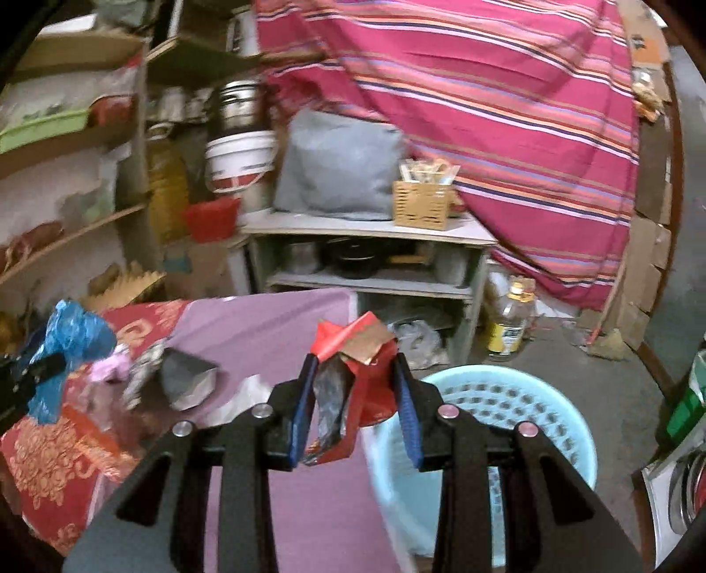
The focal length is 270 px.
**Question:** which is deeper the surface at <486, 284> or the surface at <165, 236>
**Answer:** The surface at <486, 284>.

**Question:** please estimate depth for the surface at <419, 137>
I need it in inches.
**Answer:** About 35.2 in.

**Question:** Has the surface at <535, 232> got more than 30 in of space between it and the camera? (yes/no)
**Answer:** Yes.

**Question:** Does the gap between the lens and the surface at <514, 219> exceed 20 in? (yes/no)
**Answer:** Yes.

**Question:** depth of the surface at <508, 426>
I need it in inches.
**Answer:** About 12.2 in.

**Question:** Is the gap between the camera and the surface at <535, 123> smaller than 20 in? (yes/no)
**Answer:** No.

